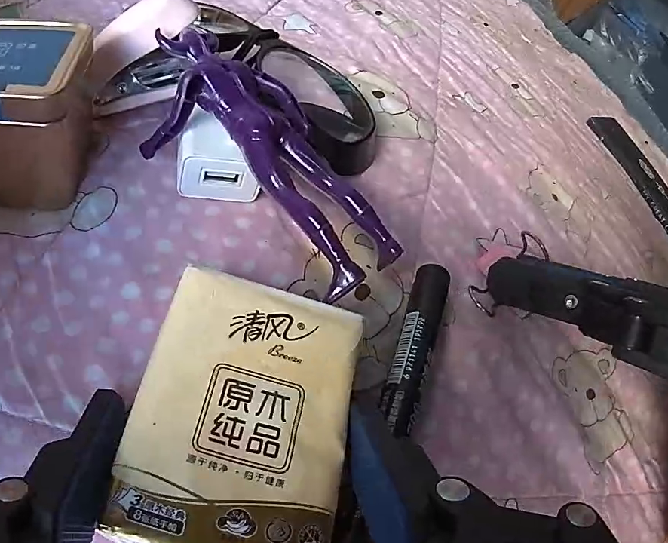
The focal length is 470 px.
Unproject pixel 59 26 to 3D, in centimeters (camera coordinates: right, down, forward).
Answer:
(-8.8, -8.6, 12.1)

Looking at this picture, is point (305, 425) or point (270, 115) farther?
point (270, 115)

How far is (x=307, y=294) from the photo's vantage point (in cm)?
15.6

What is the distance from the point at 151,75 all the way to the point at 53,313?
10.2cm

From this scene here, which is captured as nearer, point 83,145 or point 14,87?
point 14,87

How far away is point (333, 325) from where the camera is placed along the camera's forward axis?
12.0cm

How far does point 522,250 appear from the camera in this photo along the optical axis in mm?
222

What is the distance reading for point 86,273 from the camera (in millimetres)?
129

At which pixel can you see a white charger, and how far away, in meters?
(217,161), 0.153 meters

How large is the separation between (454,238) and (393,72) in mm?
129

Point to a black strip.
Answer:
[645, 184]

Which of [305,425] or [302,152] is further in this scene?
[302,152]

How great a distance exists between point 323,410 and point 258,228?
8.1cm

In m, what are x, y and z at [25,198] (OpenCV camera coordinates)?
(-0.102, -0.026, 0.129)

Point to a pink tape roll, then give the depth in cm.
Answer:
(149,18), 15.0 cm

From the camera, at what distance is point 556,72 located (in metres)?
0.44

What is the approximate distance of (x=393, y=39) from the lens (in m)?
0.30

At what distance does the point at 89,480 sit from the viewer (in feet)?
0.24

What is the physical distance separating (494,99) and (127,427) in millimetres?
319

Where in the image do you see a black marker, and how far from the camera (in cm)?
(412, 357), 14.7 cm

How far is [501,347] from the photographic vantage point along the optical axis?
0.18 meters

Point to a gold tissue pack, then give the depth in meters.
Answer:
[239,416], 0.097 meters

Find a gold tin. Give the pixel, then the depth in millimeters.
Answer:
[8,116], 102 millimeters
